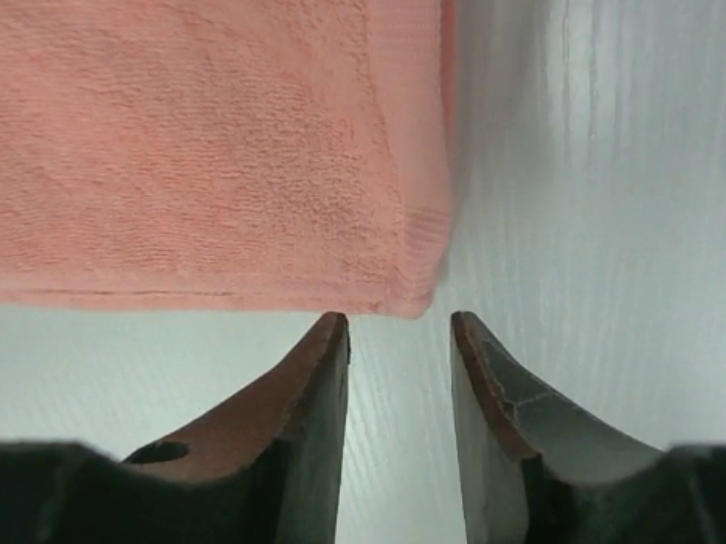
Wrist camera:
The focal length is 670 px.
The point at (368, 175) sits 176 mm from the camera.
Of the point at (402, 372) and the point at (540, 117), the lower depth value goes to the point at (540, 117).
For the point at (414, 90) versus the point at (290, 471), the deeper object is the point at (414, 90).
